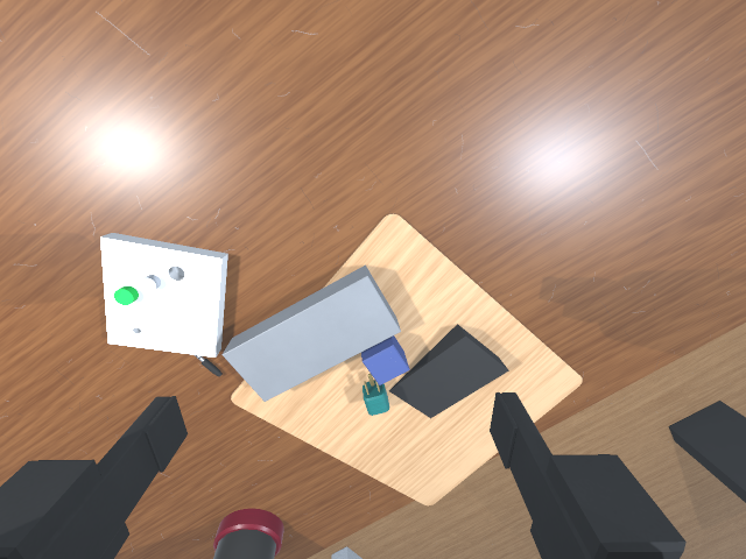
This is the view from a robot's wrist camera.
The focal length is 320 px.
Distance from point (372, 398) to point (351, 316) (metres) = 0.105
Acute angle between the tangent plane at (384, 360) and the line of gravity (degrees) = 90
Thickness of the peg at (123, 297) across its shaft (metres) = 0.016
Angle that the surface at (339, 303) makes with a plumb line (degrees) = 90
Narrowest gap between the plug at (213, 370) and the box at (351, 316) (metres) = 0.037
